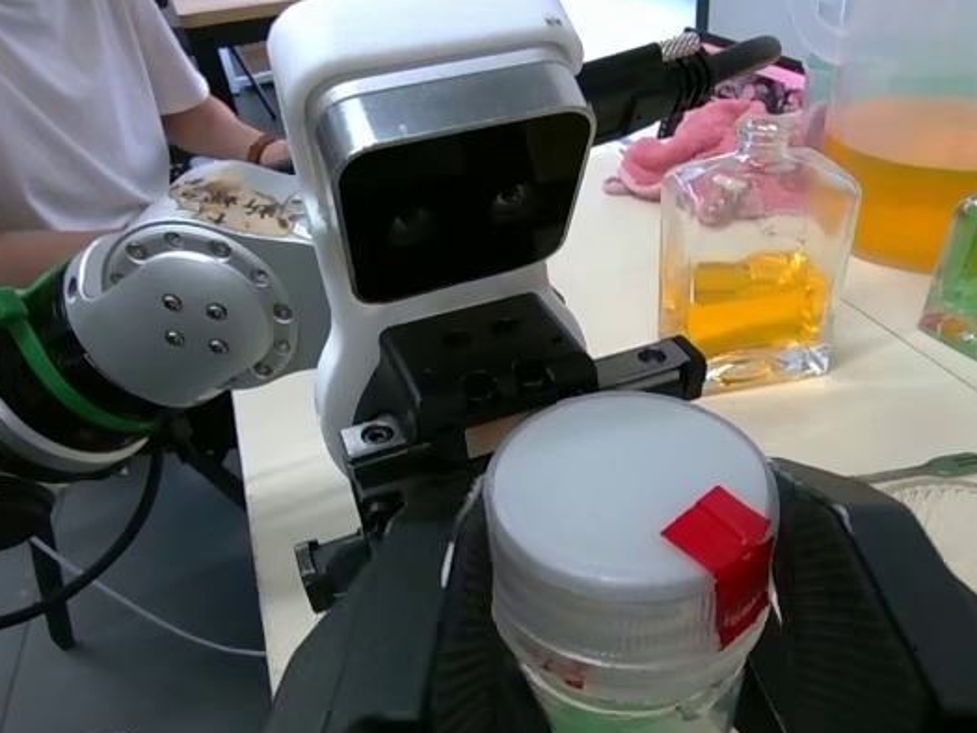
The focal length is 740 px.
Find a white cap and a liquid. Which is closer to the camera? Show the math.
White cap: pixel (603, 605), depth ≈ 8.1 cm
Liquid: pixel (752, 313), depth ≈ 40.3 cm
Compare the depths: 8.1 < 40.3
Closer to the camera: white cap
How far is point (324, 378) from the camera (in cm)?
16.1
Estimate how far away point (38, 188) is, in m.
0.839
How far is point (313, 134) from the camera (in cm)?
10.5
